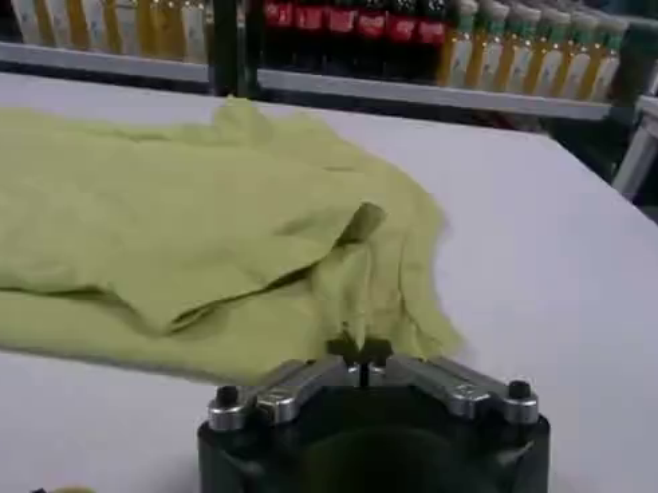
How far off is the surface at x=571, y=324 from whoever took this picture (centimeters)? Just the number. 25.7
closer to camera: the surface at x=646, y=366 or the surface at x=572, y=287? surface at x=646, y=366
Find the depth of the surface at x=637, y=320. In centimeters, please. Just the number. 26.6
Which has more distance from the camera: the surface at x=641, y=314 or the surface at x=520, y=353? surface at x=641, y=314
camera to the surface at x=488, y=300 distance pls
In centimeters, please. Just the number. 26.9
